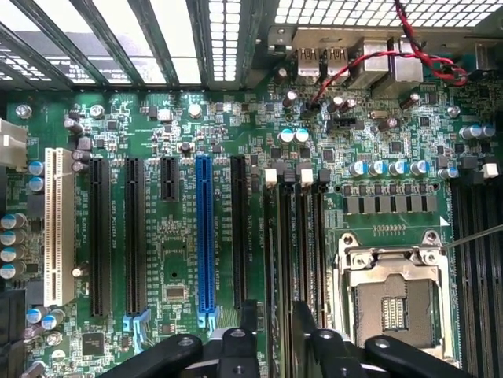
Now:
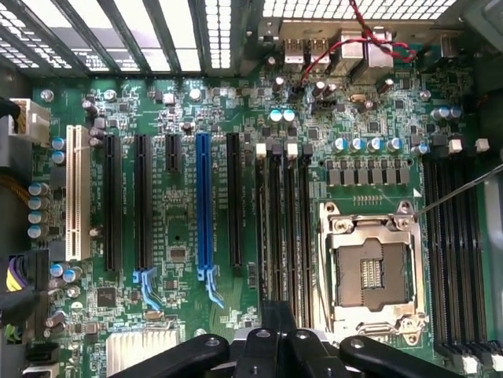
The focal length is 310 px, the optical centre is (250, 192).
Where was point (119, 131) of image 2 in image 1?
[107, 152]
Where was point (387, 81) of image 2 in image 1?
[412, 96]
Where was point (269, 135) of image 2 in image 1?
[279, 156]
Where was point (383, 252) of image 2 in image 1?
[406, 289]
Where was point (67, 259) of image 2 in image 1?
[46, 304]
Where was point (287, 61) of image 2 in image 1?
[300, 73]
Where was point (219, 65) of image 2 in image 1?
[223, 78]
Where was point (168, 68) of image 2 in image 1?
[163, 81]
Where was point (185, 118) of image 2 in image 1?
[183, 137]
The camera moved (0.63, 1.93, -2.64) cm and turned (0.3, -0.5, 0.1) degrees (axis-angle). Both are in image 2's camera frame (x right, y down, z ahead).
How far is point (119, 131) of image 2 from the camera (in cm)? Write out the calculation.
Match in image 1: (107, 152)
Lens distortion: small
With the camera's turn undone = (107, 152) rotated by (-0.3, 0.5, -0.1) degrees = (110, 154)
Disparity in y = 154 − 131 = 23 px
Pixels from centre = 154 − 192 = -38 px
Depth = (focal length × move down − pixels from centre × move ahead) ÷ disparity = (310 × 1.93 − (-38) × (-2.64)) ÷ 23 = (598.3 − 100.32) ÷ 23 = 497.98 ÷ 23 = 21.7 cm
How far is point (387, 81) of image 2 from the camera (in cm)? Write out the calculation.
Match in image 1: (412, 96)
Lens distortion: small
With the camera's turn undone = (412, 96) rotated by (-0.3, 0.5, -0.1) degrees = (415, 97)
Disparity in x = 415 − 387 = 28 px
Pixels from centre = 415 − 250 = 165 px
Depth = (focal length × move right − pixels from centre × move ahead) ÷ disparity = (310 × 0.63 − 165 × (-2.64)) ÷ 28 = (195.3 − (-435.6)) ÷ 28 = 630.9 ÷ 28 = 22.5 cm
